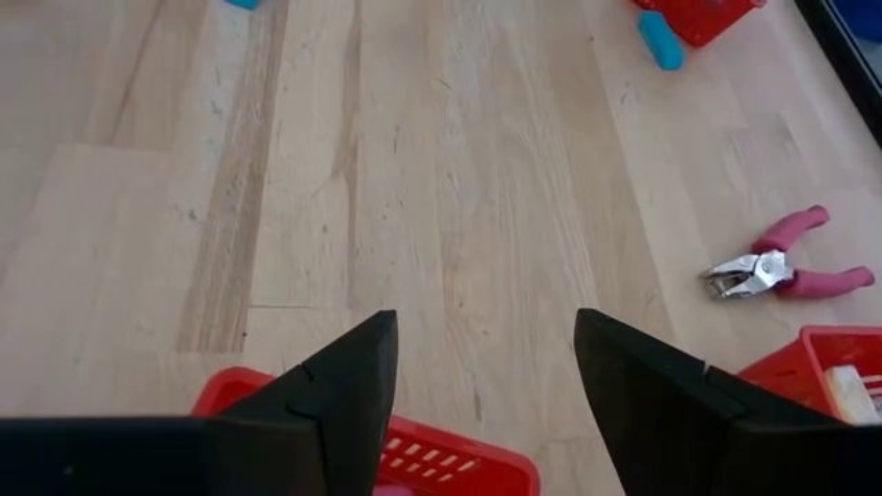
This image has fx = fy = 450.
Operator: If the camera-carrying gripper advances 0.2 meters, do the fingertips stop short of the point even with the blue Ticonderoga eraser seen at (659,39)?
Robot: yes
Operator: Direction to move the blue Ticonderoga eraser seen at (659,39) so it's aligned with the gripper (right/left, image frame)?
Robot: left
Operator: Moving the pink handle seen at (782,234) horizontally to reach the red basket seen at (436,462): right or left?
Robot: left
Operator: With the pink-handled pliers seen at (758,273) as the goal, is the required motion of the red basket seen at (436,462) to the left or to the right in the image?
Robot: right
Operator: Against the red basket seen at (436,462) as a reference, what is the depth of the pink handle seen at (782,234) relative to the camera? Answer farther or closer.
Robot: farther
